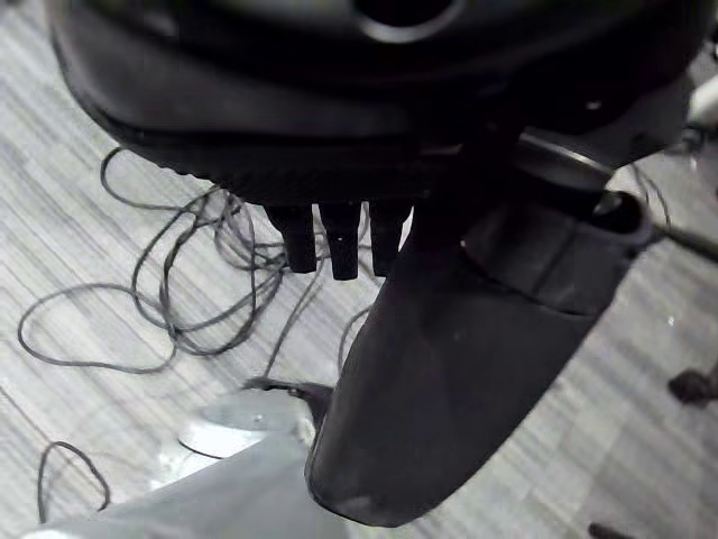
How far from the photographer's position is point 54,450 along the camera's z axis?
508 millimetres

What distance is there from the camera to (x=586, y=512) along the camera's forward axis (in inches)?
25.69

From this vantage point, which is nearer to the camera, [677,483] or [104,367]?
[104,367]

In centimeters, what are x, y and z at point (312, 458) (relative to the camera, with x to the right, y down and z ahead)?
(-1.8, 5.2, 10.0)

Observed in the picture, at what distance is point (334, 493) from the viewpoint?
9.2 centimetres

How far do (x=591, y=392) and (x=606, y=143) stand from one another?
0.837 m

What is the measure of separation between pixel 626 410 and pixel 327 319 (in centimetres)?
66.8

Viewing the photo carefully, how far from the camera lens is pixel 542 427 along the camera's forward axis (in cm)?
68.3

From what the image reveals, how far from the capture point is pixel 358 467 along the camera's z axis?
0.084 metres

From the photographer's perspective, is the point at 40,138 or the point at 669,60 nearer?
the point at 669,60

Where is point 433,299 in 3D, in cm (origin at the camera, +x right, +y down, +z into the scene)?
(1.1, 0.3, 6.1)

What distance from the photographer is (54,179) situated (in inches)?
24.87

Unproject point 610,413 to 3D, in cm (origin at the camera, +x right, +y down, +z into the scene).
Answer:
(49.9, 27.7, 71.8)

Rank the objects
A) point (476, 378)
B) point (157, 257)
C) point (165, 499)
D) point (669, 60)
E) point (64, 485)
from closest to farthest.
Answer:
point (669, 60)
point (476, 378)
point (165, 499)
point (64, 485)
point (157, 257)

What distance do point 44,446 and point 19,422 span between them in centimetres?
5.4

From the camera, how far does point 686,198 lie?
92.9 cm

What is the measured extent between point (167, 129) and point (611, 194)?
67 mm

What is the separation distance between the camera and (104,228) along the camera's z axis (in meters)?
0.625

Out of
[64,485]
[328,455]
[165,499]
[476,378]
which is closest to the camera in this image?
[476,378]

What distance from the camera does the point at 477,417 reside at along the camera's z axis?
6.6 centimetres

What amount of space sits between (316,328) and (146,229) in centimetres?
37.0

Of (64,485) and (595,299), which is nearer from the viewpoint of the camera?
(595,299)

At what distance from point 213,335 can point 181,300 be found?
8.8 cm
